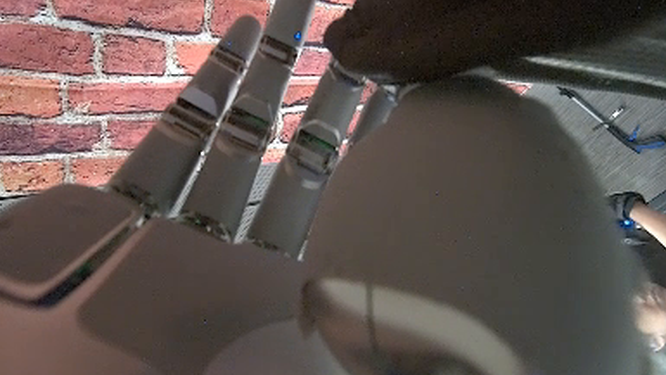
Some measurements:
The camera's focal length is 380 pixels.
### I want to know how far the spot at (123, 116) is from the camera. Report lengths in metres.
about 0.564m

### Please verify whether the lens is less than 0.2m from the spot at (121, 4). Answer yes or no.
no

